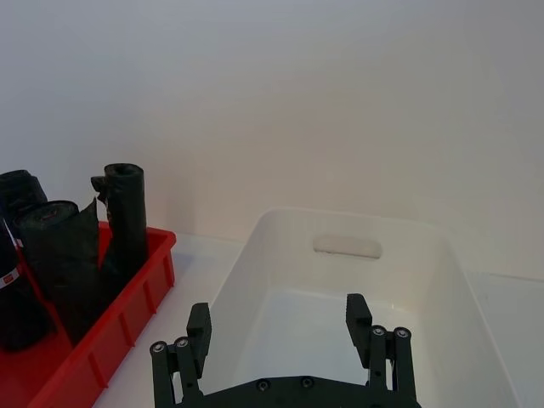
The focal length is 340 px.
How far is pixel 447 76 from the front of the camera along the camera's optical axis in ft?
1.144

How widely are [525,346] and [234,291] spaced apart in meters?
0.318

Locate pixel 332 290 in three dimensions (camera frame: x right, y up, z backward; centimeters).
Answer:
(7.5, -10.4, -40.3)

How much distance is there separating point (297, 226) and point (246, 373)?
0.159m

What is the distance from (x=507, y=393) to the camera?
197 millimetres

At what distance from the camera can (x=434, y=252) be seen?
330mm

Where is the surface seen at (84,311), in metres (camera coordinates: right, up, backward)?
(-0.173, -0.100, -0.308)

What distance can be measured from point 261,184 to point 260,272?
0.139 m

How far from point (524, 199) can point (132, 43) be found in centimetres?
50.8

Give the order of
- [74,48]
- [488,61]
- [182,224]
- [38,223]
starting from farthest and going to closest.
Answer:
1. [182,224]
2. [74,48]
3. [488,61]
4. [38,223]

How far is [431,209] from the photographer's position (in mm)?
425

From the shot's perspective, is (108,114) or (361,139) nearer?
(361,139)

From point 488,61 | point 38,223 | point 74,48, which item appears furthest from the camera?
point 74,48

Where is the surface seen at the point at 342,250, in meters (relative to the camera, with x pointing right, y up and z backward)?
(0.081, -0.052, -0.382)

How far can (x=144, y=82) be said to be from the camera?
0.431 metres

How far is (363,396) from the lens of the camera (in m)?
0.108

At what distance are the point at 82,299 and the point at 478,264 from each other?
0.473 meters

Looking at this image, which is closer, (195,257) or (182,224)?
(195,257)

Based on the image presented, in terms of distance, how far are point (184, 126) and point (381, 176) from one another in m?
0.264

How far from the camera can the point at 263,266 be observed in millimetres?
379

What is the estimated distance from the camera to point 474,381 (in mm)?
233

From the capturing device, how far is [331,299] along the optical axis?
1.309 feet

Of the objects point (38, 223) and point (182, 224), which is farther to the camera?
point (182, 224)
